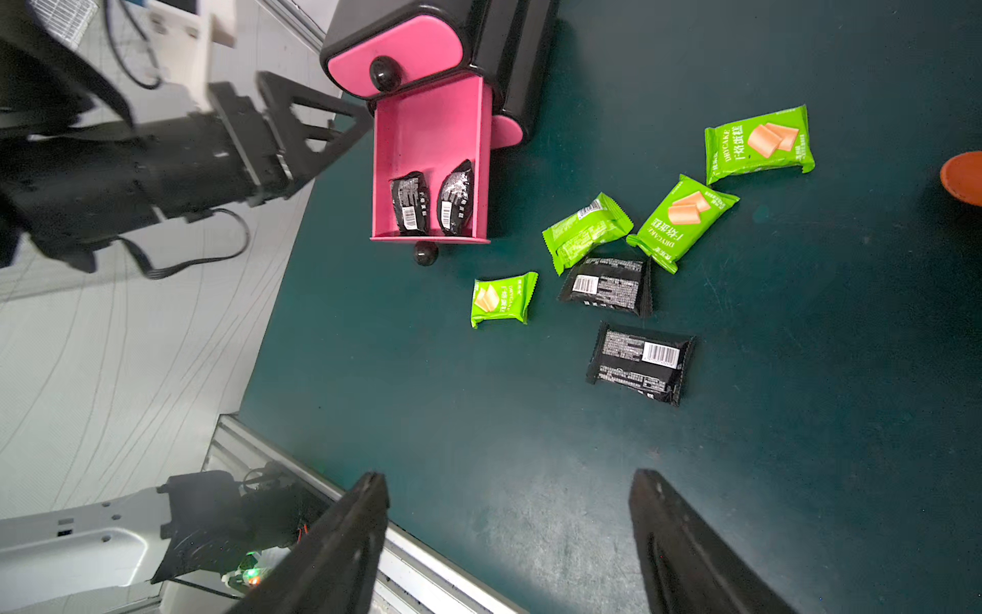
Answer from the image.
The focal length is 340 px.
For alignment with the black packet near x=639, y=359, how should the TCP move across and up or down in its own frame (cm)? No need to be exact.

right: 12 centimeters, then down: 9 centimeters

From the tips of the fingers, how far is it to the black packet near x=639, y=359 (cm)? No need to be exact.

23 centimeters

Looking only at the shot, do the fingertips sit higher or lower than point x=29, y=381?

lower

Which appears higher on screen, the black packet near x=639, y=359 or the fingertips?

the black packet near x=639, y=359

